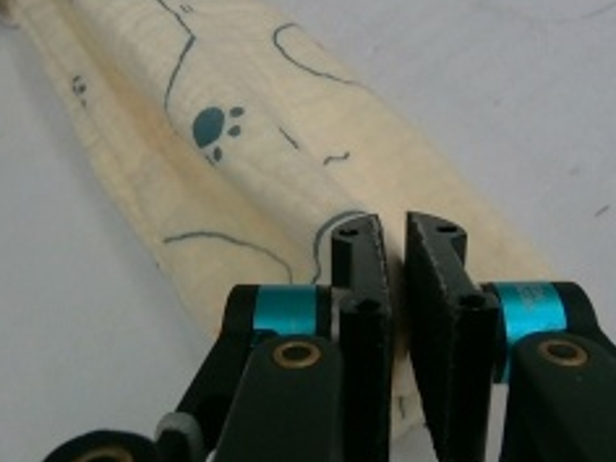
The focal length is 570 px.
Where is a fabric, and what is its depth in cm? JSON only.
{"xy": [246, 147], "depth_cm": 15.3}
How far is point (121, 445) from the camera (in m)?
0.057
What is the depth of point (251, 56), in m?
0.184
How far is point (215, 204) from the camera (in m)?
0.167
